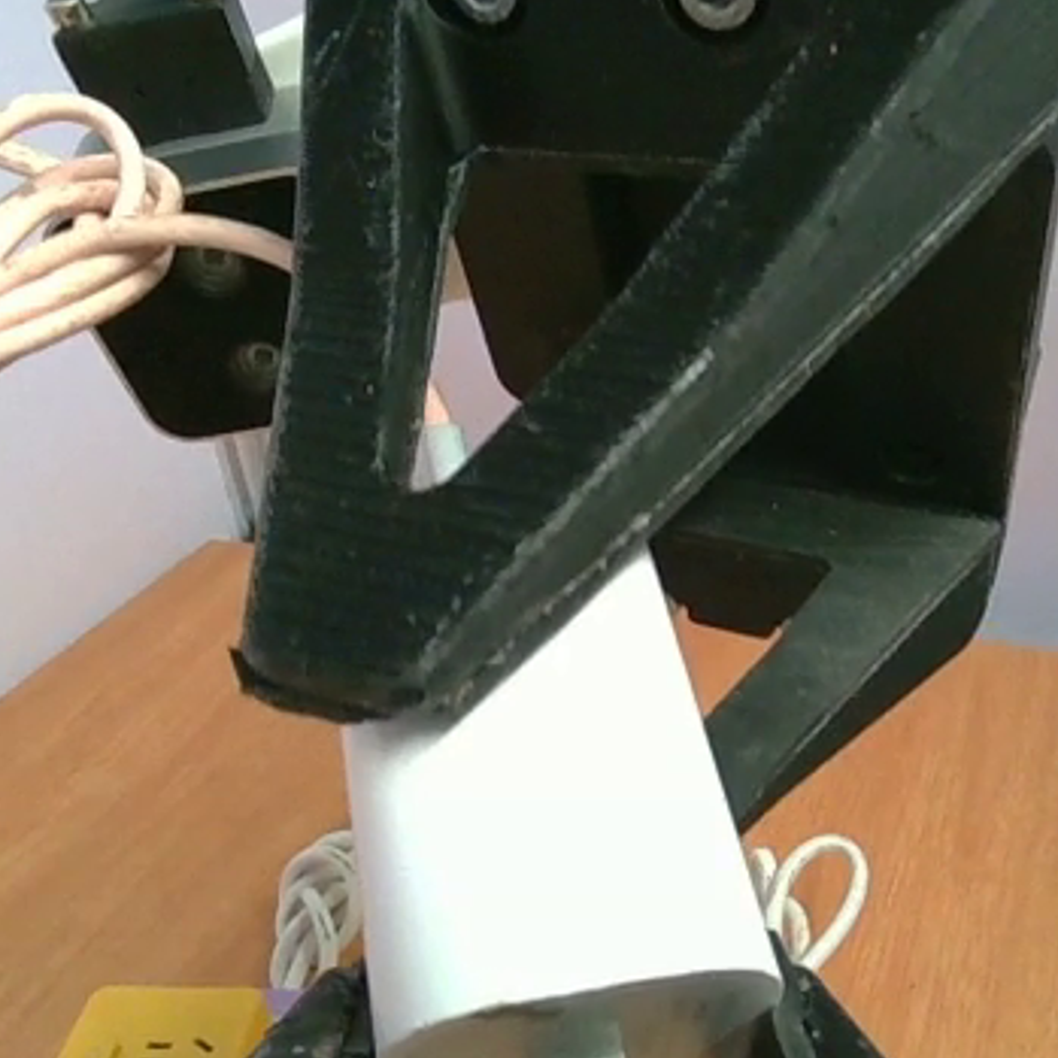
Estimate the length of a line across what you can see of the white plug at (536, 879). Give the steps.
Real span ≈ 2.6 cm
Edges: (364, 932), (732, 819)
Span in the image = √((732 − 364)² + (932 − 819)²) = 385 px
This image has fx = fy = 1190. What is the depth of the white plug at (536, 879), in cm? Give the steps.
Distance from the camera = focal length × real span ÷ span in the image = 1190 × 2.6 ÷ 385 = 8.0 cm
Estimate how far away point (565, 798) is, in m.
0.080
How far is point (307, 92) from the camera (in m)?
0.101
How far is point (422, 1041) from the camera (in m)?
0.075
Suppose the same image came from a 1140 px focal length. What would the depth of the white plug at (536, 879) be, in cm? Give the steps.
Distance from the camera = focal length × real span ÷ span in the image = 1140 × 2.6 ÷ 385 = 7.7 cm
